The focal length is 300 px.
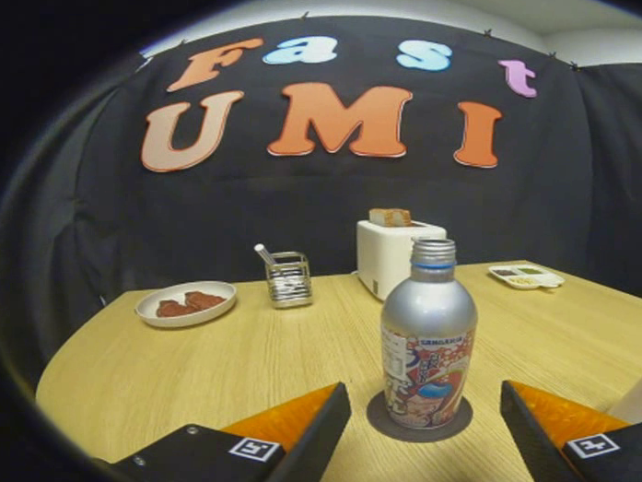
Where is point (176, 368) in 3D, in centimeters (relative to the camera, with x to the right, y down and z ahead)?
(-17.9, 15.0, 29.0)

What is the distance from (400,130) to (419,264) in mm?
555

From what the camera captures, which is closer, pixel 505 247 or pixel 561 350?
pixel 561 350

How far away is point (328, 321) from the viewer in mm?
391

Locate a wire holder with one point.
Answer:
[288,277]

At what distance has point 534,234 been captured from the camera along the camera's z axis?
663 mm

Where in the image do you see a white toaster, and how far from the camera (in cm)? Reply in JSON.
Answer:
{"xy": [391, 252], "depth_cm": 42.9}

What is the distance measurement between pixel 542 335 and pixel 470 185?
0.470m

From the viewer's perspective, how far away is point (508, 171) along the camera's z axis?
0.631 meters

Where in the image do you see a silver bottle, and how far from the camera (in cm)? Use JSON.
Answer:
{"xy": [428, 337], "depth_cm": 15.4}

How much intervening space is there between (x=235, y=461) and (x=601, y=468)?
0.108 m

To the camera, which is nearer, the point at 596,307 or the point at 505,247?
the point at 596,307

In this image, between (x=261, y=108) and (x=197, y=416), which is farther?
(x=261, y=108)

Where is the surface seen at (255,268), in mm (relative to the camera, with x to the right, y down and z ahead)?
(-151, 67, 679)

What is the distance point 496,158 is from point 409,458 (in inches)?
28.82

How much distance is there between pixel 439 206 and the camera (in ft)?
2.131

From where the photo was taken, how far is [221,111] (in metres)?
0.605

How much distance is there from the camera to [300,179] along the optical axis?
2.109 ft

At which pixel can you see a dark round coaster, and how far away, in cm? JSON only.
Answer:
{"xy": [418, 436], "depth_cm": 16.6}

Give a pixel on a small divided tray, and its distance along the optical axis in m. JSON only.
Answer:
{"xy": [525, 277], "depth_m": 0.481}

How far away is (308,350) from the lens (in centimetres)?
31.7

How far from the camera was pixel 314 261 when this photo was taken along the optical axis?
2.222 feet

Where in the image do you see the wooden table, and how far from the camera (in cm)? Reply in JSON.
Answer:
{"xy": [186, 382], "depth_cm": 26.1}
